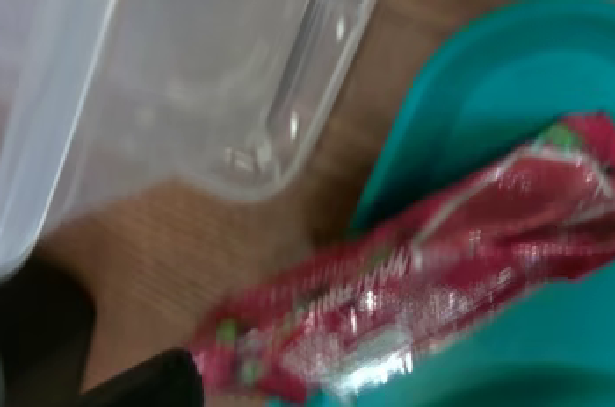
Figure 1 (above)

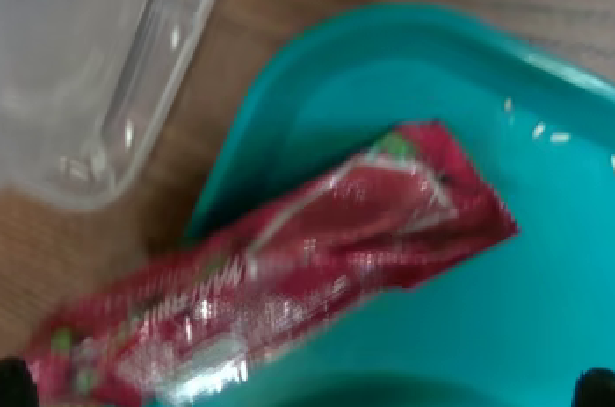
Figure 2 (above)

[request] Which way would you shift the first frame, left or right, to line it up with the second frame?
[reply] left
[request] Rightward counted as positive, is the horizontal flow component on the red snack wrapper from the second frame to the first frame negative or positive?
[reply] positive
